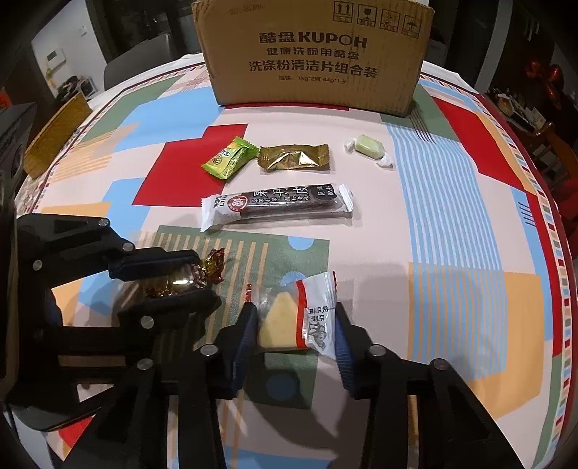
Prompt: The surface at 339,141 is how far from the camera, in cm? A rough figure will do. Tell me briefly.
Response: Approximately 19 centimetres.

Prompt: In three-dimensional space, how far apart are the surface at 295,305 and the surface at 168,321, in cm? A rough figure will do. Tell me briefly.
Response: Around 7 centimetres, point to point.

Prompt: Need the closer of the surface at 439,136 and the surface at 136,359 to the camera. Tell me briefly.
Response: I'd say the surface at 136,359.

Prompt: Give the 3D distance separating the surface at 339,141 and the surface at 121,337. (Unit: cm) A rough figure will do. Tell me briefly.
Response: I get 22 centimetres.

